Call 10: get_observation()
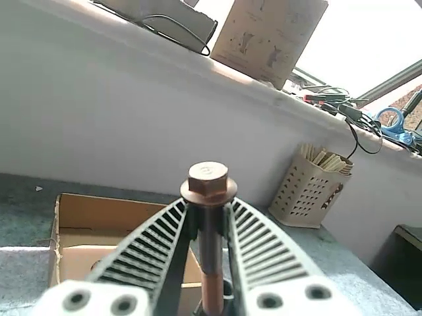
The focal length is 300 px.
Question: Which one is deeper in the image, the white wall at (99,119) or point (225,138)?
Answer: Point (225,138)

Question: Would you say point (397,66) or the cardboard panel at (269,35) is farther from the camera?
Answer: Point (397,66)

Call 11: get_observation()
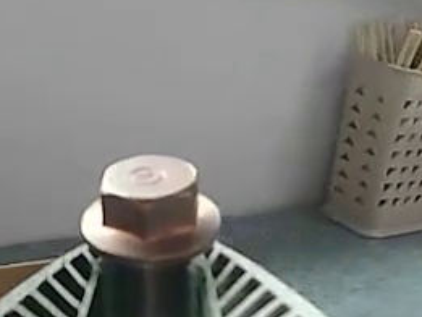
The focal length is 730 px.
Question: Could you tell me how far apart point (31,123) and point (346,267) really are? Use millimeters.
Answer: 278 millimetres

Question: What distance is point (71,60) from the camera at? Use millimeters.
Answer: 512 millimetres

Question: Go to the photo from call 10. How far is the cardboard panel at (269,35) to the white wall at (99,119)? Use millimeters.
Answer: 335 millimetres

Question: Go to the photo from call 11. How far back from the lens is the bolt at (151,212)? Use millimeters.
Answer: 103 millimetres

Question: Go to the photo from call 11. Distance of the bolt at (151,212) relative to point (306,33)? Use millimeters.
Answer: 547 millimetres

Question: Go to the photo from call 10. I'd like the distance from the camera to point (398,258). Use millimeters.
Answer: 1137 millimetres

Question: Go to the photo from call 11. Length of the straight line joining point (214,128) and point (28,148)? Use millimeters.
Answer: 164 millimetres

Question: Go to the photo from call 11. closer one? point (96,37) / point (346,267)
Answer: Point (96,37)

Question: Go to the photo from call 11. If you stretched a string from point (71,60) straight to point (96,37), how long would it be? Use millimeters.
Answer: 24 millimetres

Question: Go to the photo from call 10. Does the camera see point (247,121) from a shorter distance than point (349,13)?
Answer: Yep

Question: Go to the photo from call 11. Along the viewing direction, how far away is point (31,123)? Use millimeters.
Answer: 513 millimetres

